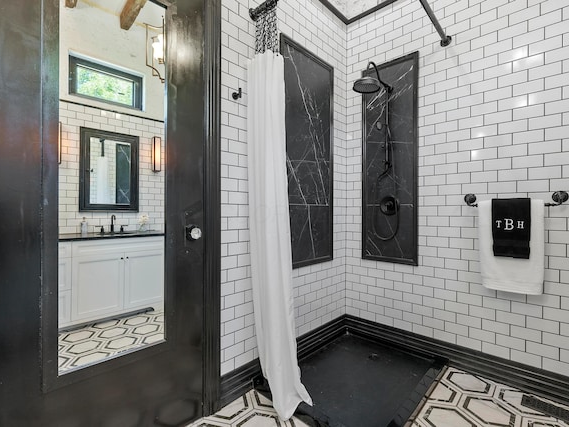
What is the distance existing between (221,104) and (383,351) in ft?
6.94

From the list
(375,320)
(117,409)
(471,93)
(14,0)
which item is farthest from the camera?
(375,320)

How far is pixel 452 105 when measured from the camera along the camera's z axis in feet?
7.07

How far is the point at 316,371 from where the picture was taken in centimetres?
205

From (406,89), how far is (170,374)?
2493mm

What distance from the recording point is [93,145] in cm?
130

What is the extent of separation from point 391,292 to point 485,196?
3.25 ft

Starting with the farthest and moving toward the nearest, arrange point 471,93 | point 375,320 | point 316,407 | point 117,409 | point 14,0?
point 375,320
point 471,93
point 316,407
point 117,409
point 14,0

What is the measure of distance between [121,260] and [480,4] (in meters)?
2.72

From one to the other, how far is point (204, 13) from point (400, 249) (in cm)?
208

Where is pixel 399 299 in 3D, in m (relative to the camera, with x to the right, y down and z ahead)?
(0.92, 0.69, 2.41)

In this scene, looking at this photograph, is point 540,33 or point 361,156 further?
point 361,156

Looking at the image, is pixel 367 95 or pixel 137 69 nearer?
pixel 137 69

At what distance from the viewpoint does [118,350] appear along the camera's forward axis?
135 centimetres

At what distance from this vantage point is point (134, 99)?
142 centimetres

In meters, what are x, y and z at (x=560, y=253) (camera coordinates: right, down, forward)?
(1.63, 0.24, 1.79)

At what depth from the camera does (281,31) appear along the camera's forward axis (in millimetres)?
2109

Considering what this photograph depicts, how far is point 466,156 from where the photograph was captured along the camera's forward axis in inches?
82.7

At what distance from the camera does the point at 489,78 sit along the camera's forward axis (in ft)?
6.57

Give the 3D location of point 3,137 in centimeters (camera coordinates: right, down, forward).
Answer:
(-100, -27, 105)

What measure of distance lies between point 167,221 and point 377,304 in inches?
73.3

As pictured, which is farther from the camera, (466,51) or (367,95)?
(367,95)

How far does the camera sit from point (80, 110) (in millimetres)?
1253
